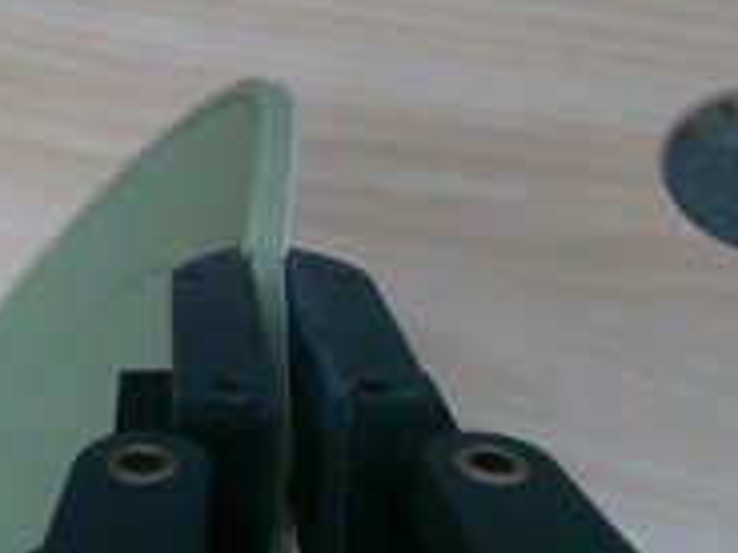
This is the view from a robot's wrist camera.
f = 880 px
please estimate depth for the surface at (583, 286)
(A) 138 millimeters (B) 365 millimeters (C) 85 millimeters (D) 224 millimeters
(D) 224 millimeters
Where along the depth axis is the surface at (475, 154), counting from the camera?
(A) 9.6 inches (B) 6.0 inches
(A) 9.6 inches
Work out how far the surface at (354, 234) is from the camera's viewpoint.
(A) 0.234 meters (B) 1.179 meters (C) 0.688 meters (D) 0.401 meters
(A) 0.234 meters
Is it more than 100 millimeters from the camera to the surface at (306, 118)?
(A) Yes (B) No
(A) Yes
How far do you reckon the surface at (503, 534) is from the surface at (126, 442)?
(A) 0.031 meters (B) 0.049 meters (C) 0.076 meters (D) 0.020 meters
(A) 0.031 meters
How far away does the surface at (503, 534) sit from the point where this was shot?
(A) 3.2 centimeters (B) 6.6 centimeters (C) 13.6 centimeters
(B) 6.6 centimeters
